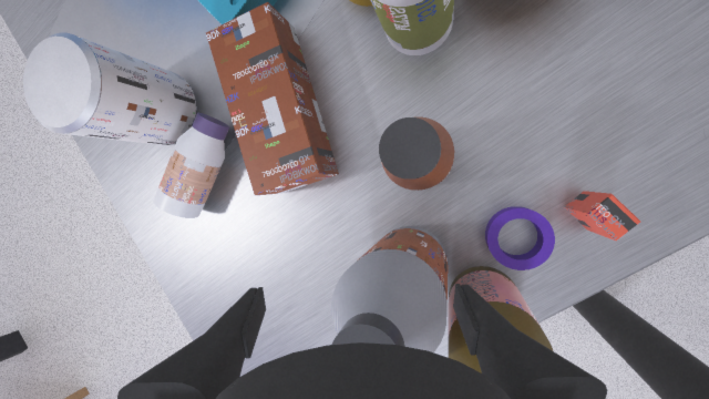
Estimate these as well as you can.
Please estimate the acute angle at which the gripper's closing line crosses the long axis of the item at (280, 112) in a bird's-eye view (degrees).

73

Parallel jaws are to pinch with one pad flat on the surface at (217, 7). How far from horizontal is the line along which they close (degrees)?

90

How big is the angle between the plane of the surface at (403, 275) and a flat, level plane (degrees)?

61

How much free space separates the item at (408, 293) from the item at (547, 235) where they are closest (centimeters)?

3

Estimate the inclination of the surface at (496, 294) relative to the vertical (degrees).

0

